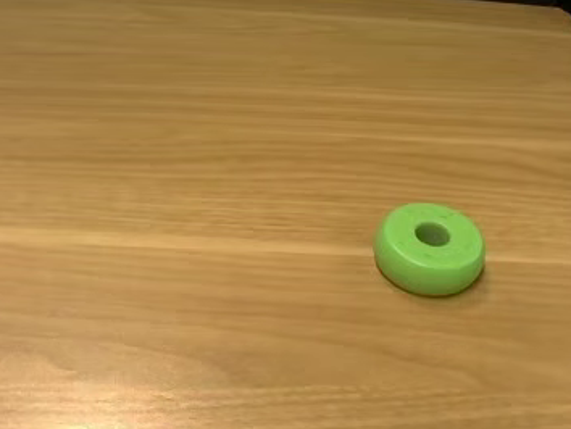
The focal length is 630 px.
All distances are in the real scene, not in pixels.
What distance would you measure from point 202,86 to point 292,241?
0.163 meters

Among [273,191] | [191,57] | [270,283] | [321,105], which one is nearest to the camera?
[270,283]

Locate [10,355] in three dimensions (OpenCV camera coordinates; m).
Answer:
(-0.110, 0.057, 0.252)

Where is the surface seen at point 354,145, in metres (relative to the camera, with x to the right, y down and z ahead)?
(0.042, -0.041, 0.387)

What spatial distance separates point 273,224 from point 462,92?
20.2 centimetres

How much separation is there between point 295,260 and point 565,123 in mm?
237

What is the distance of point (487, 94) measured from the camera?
0.449m

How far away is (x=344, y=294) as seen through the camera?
0.289m

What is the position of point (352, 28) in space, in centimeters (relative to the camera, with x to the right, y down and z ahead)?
(5.5, -15.0, 52.1)

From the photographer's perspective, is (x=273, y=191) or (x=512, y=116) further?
(x=512, y=116)

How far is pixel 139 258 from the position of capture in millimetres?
300

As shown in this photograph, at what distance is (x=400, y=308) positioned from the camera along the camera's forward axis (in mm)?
284

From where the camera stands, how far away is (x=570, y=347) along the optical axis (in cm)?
27.2

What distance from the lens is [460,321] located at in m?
0.280

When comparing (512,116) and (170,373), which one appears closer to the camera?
(170,373)

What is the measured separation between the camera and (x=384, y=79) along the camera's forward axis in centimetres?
45.6

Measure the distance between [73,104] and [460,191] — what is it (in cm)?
24.1

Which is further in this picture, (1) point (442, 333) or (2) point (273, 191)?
(2) point (273, 191)

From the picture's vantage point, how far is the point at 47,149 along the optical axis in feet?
1.191

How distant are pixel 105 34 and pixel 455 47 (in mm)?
268

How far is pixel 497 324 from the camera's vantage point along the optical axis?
280 mm

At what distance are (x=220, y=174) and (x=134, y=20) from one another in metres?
0.210

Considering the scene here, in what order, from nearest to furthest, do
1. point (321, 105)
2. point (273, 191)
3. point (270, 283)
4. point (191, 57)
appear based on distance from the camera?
point (270, 283) < point (273, 191) < point (321, 105) < point (191, 57)
